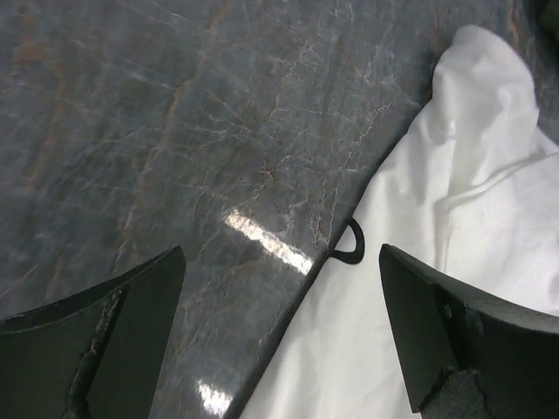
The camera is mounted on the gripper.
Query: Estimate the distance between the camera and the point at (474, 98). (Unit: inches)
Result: 9.8 inches
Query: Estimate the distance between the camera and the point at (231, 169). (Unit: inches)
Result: 8.1 inches
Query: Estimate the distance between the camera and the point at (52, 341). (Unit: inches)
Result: 2.5 inches
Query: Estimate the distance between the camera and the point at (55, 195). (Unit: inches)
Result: 6.6 inches
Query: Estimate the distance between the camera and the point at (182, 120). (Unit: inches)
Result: 7.7 inches
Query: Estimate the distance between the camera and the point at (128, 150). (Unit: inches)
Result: 7.2 inches
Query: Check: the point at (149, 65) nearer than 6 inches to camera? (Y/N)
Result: N
